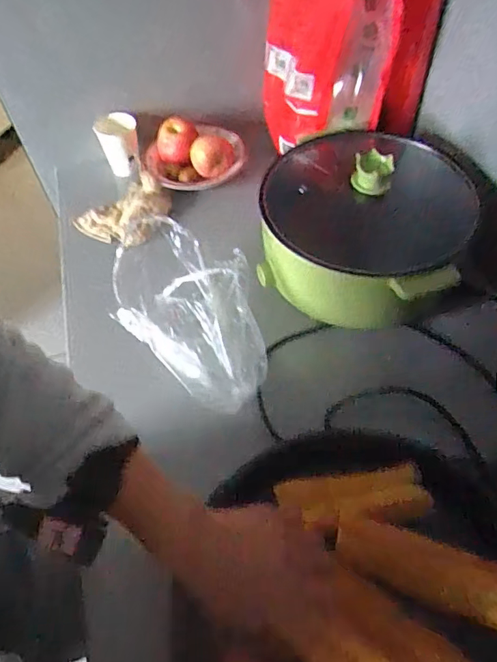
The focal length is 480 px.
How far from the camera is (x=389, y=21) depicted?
62.7 cm

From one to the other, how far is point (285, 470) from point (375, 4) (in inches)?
23.29

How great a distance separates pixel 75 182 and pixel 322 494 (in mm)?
764

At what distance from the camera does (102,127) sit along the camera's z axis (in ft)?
2.709

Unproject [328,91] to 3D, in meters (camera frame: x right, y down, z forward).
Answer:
(0.122, -0.366, 0.732)

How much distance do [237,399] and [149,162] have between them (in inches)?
20.23

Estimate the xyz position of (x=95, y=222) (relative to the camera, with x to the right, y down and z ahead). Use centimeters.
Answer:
(-25.0, -17.7, 78.5)

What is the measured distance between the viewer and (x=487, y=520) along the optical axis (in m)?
0.445

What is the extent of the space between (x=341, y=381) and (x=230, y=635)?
16.22 inches

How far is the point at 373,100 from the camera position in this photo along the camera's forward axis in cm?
72.4

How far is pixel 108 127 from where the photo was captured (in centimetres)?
82.6

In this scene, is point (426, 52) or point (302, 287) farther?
point (426, 52)

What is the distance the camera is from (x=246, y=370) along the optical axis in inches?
22.66

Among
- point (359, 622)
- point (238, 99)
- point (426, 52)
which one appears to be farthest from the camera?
point (238, 99)

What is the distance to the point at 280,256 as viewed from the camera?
1.899ft

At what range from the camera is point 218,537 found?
351mm

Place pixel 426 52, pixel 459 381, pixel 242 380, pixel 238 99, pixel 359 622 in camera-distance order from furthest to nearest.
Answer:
pixel 238 99 > pixel 426 52 > pixel 459 381 > pixel 242 380 > pixel 359 622

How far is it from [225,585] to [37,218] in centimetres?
211.0

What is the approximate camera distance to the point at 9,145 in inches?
86.21

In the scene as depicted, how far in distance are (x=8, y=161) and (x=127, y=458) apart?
7.560 ft

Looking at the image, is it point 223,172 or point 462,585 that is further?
point 223,172

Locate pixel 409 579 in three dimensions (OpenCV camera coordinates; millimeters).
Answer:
(136, 209, 404)

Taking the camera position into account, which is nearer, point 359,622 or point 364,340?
point 359,622
